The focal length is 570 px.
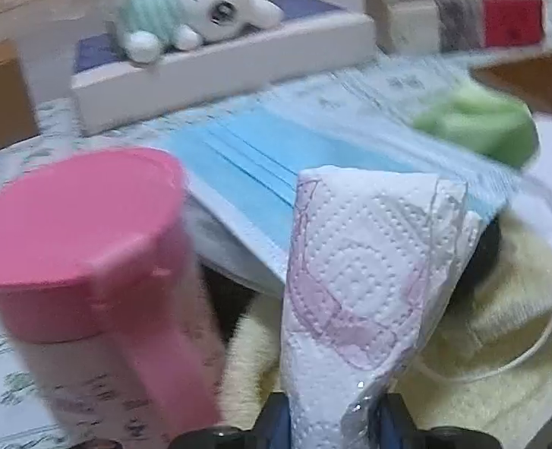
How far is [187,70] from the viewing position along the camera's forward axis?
0.601 meters

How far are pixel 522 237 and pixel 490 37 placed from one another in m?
0.552

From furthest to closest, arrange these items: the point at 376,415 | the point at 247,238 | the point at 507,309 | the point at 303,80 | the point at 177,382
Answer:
the point at 303,80
the point at 247,238
the point at 507,309
the point at 177,382
the point at 376,415

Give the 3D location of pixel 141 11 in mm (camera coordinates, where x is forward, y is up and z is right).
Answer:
(584, 235, -151)

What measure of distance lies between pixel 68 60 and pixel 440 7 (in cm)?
60.8

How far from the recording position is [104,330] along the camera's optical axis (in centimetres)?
17.3

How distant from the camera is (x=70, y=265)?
0.536 ft

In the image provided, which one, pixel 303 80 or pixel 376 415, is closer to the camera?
pixel 376 415

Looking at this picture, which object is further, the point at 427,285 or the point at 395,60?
the point at 395,60

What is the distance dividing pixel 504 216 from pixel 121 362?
0.168 m

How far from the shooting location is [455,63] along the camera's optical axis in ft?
2.058

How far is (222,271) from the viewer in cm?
24.1

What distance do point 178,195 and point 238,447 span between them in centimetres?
10.7

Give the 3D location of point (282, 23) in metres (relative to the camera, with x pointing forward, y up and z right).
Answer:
(0.653, 0.241, 0.003)

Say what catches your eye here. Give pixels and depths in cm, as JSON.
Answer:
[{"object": "folded paper towel", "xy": [353, 320], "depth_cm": 14.0}, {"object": "pink cup", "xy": [80, 244], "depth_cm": 17.3}]

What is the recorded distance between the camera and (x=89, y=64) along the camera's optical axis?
64.1 cm

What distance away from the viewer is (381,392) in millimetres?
133

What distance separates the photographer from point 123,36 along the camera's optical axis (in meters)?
0.601
